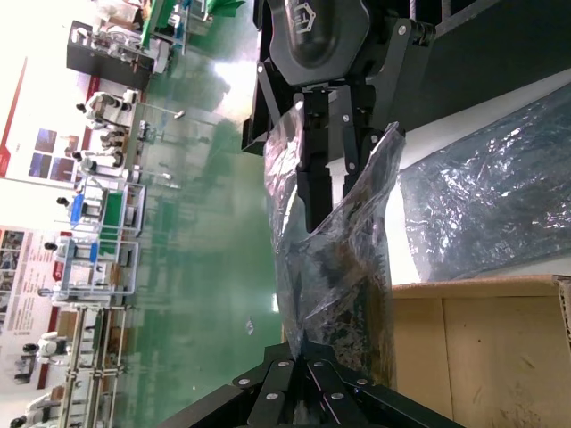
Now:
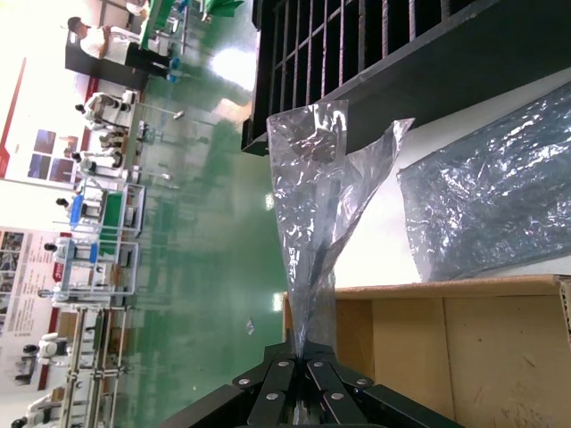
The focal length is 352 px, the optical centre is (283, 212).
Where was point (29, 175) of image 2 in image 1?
[30, 174]
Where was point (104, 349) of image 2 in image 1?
[104, 348]
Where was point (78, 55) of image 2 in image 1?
[80, 55]
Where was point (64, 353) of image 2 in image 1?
[64, 352]
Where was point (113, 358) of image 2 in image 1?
[113, 357]
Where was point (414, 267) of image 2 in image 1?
[413, 268]
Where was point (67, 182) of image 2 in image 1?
[67, 181]
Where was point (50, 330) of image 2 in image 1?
[50, 329]
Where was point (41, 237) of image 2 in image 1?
[41, 236]
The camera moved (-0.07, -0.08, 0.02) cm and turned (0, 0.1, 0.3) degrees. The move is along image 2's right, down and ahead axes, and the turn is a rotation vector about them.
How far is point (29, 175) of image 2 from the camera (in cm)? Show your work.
In image 1: (30, 174)
Lens distortion: small
With the camera's turn undone = (30, 174) rotated by (0, -0.1, -0.3) degrees = (29, 175)
Parallax in x = 29 - 29 = 0 px, too small to triangulate
Estimated depth: about 608.5 cm
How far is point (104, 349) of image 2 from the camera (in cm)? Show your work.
In image 1: (104, 348)
Lens distortion: small
With the camera's turn undone = (104, 348) rotated by (0, -0.1, -0.3) degrees = (104, 349)
Parallax in x = 104 - 104 = 0 px, too small to triangulate
Estimated depth: about 538.5 cm
